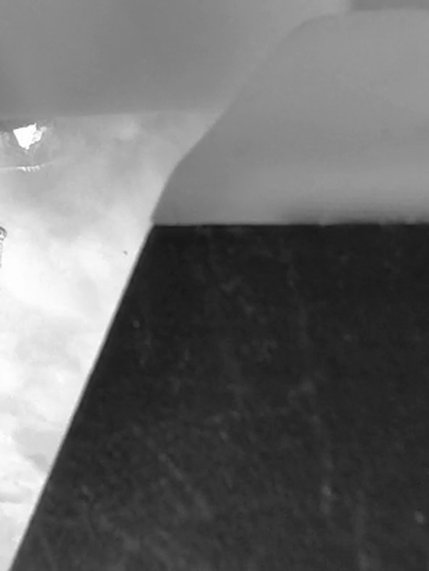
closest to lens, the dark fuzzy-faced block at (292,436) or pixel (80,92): The dark fuzzy-faced block at (292,436).
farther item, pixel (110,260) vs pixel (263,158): Pixel (110,260).
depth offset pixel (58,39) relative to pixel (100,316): -50 millimetres.
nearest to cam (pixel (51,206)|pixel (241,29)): Pixel (241,29).
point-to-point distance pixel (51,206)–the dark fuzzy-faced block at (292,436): 86 millimetres.
